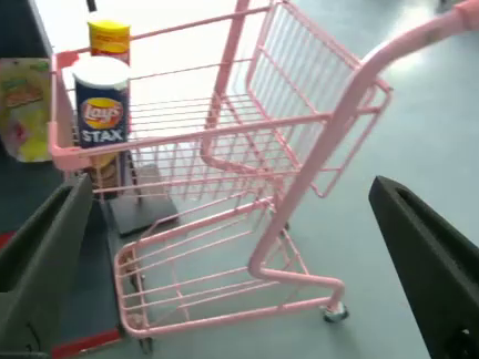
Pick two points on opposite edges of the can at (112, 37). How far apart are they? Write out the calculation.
Real span ≈ 5.7 cm
Edge pixels: (90, 37), (129, 37)
Span in the image = 129 - 90 = 39 px
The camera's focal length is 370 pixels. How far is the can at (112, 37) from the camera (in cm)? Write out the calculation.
Distance from the camera = focal length * real span / span in the image = 370 * 5.7 / 39 = 54.1 cm
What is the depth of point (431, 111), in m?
1.794
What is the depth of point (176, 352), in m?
1.029
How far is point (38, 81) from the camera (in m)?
0.704
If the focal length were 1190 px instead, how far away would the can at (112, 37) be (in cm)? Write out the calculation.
Distance from the camera = focal length * real span / span in the image = 1190 * 5.7 / 39 = 173.9 cm
